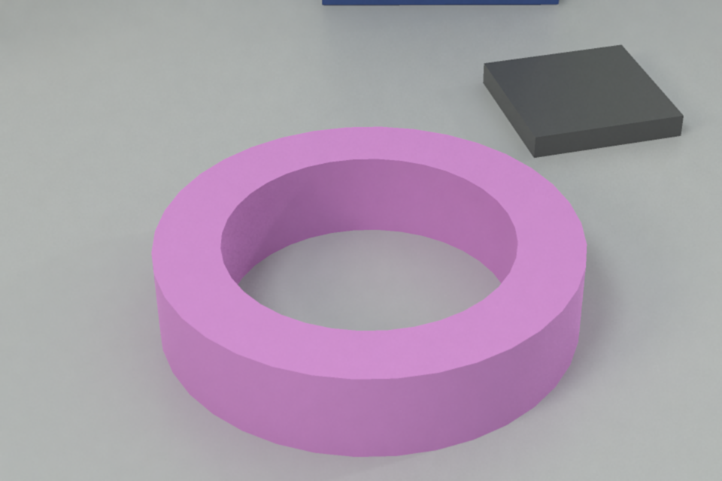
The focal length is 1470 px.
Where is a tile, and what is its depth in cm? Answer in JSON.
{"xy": [580, 101], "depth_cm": 46.5}
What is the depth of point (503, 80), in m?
0.476
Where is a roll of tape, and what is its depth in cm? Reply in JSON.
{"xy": [369, 370], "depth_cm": 33.3}
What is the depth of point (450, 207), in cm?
40.6
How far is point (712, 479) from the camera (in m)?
0.337
